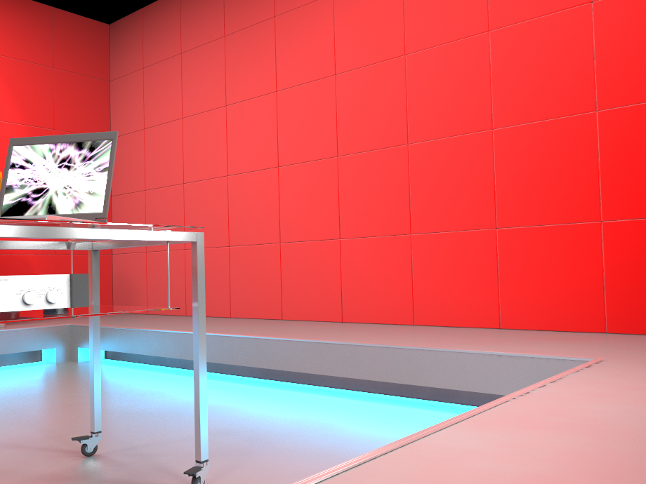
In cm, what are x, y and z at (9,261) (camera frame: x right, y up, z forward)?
(-235, -15, 470)

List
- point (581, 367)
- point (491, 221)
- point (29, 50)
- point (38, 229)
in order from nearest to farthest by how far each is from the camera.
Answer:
point (38, 229) → point (581, 367) → point (491, 221) → point (29, 50)

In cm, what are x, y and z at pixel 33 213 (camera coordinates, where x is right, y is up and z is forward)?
(-80, 8, 174)

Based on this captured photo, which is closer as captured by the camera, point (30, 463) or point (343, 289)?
point (30, 463)

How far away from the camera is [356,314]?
3.65 m

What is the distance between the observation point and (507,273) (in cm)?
306

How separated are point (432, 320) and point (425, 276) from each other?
0.24 meters

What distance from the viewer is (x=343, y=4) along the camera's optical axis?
376 centimetres

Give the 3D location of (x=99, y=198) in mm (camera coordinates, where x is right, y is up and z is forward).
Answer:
(-613, 120, 1718)

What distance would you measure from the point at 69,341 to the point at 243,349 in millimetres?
1711

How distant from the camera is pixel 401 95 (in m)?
3.48

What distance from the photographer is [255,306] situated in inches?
165

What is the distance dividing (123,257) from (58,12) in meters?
2.05

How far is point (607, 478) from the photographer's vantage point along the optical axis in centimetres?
90

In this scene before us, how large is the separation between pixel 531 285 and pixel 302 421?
1.34 metres

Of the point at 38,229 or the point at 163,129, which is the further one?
the point at 163,129

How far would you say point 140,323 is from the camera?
414 cm

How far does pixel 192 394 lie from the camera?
292 centimetres

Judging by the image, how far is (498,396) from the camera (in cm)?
244

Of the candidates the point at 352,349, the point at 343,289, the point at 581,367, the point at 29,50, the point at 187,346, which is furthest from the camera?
the point at 29,50

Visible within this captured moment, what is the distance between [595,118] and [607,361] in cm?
130

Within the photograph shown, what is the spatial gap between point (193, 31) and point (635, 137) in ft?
10.7

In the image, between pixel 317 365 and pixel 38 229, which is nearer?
pixel 38 229
